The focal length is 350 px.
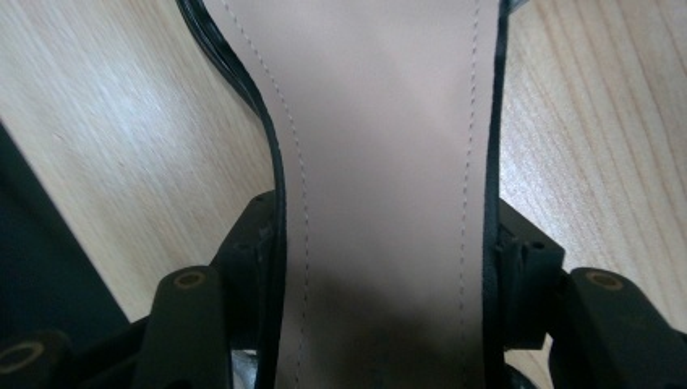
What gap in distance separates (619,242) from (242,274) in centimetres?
11.5

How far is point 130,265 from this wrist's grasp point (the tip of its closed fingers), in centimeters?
8.1

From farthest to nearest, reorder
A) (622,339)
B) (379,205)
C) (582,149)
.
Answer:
(582,149)
(379,205)
(622,339)

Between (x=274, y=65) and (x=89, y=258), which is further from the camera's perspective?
(x=89, y=258)

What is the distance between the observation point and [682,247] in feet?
0.363

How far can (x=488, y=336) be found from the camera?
7.0 centimetres

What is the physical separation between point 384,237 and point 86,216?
0.328 feet

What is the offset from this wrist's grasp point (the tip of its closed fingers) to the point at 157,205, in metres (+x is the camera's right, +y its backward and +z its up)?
(-0.068, 0.000, 0.003)

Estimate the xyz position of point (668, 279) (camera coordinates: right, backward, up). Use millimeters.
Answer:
(104, -112, -27)

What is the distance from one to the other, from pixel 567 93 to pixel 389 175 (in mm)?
67

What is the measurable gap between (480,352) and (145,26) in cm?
12.3

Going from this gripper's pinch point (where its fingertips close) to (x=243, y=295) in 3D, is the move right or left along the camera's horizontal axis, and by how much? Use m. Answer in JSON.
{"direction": "left", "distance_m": 0.028}

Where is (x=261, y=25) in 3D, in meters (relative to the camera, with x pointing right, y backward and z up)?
(-0.019, -0.082, 0.039)

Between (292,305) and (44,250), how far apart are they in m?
0.100

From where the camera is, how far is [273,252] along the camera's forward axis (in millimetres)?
75

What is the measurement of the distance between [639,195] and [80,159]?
0.176 metres

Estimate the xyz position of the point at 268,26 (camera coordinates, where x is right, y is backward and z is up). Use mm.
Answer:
(-17, -82, 39)

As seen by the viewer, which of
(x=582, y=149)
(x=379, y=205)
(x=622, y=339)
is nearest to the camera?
(x=622, y=339)

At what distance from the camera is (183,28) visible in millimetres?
104

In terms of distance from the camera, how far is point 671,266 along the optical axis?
0.366 feet

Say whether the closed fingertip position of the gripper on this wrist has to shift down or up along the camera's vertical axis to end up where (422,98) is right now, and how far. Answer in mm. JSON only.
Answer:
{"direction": "up", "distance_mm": 28}

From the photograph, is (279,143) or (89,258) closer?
(279,143)

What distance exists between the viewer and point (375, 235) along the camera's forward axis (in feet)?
0.246

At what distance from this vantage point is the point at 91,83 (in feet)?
0.351

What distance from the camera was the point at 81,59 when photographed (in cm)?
10.6

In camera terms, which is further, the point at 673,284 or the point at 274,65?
the point at 673,284

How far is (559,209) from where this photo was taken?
0.359 ft
